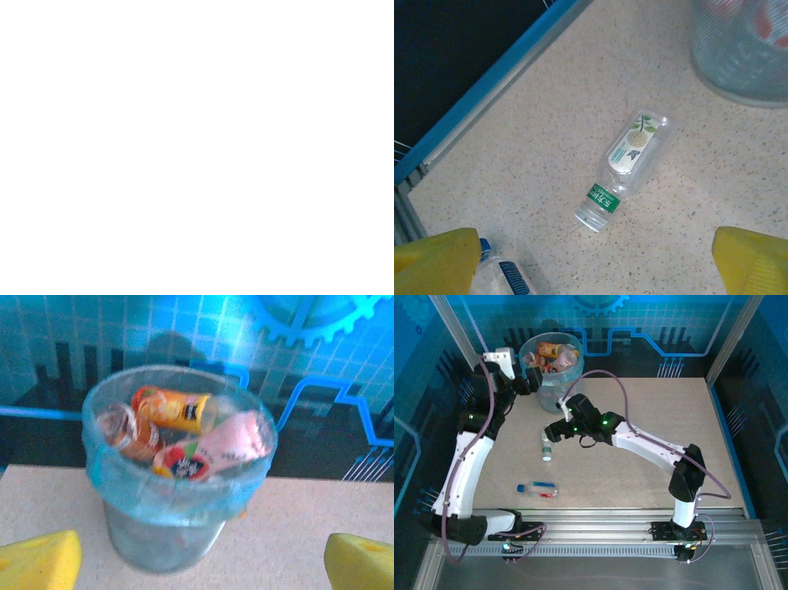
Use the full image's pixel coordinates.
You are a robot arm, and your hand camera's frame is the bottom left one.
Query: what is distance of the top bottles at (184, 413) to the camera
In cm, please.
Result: Estimated at 39.4 cm.
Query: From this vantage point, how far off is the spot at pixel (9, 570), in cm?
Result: The camera is 6.4 cm from the spot at pixel (9, 570).
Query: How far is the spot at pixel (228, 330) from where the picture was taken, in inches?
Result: 17.9 in from the camera.
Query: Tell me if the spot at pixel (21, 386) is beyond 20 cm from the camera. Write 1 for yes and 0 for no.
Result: 1
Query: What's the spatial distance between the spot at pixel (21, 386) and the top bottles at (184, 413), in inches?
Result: About 12.0 in apart.
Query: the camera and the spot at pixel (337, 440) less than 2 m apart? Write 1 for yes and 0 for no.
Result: 1
